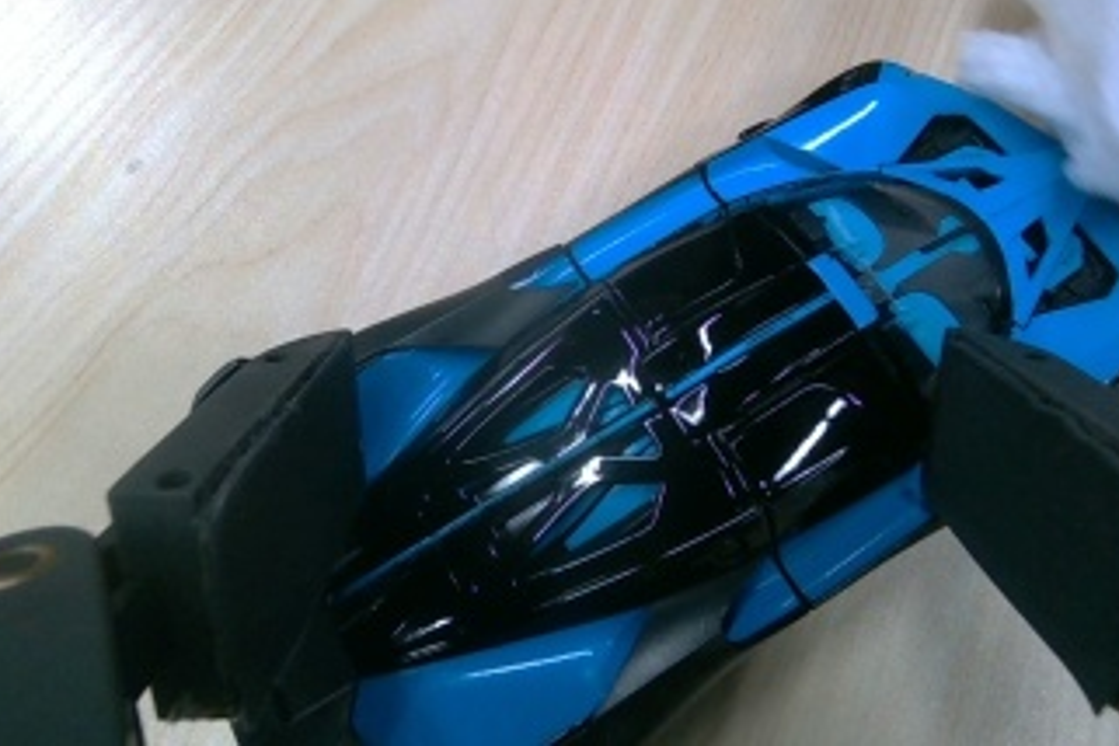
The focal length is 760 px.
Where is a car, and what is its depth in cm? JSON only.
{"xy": [646, 409], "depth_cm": 9.6}
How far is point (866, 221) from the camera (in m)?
0.12
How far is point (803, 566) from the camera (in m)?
0.10
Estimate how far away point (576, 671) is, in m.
0.09
